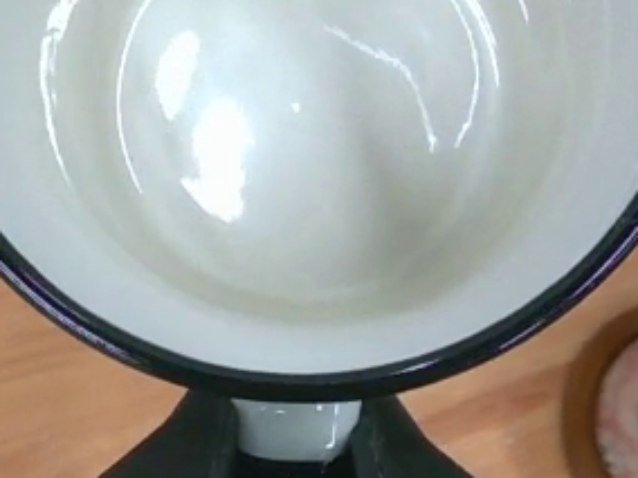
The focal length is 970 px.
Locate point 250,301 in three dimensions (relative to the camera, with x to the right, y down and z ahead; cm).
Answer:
(-0.8, 0.8, 11.7)

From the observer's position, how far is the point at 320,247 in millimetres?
123

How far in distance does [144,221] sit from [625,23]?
0.062m

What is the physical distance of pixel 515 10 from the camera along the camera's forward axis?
4.74 inches

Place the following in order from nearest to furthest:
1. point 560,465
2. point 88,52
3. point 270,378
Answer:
point 270,378 → point 88,52 → point 560,465

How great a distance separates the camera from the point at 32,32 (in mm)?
115

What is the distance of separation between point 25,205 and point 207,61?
31mm

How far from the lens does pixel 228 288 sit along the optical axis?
0.121 metres

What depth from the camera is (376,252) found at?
12.3 centimetres

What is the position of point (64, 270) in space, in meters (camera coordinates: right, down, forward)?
(-0.028, 0.003, 0.105)

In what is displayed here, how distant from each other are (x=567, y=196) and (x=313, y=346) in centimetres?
3.2

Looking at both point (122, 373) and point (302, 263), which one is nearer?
point (302, 263)

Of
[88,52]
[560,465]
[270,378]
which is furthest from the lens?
[560,465]

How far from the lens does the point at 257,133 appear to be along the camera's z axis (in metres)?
0.124

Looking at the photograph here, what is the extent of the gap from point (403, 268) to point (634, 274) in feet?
1.085

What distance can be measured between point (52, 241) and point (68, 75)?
23mm

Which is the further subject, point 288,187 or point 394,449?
point 288,187

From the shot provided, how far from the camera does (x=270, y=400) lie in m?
0.100

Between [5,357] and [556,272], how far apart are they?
1.179ft

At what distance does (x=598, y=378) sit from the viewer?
409 mm

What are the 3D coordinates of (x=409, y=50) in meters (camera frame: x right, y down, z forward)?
(0.012, -0.024, 0.124)

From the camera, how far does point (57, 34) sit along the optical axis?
0.385ft

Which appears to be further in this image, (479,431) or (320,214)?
(479,431)
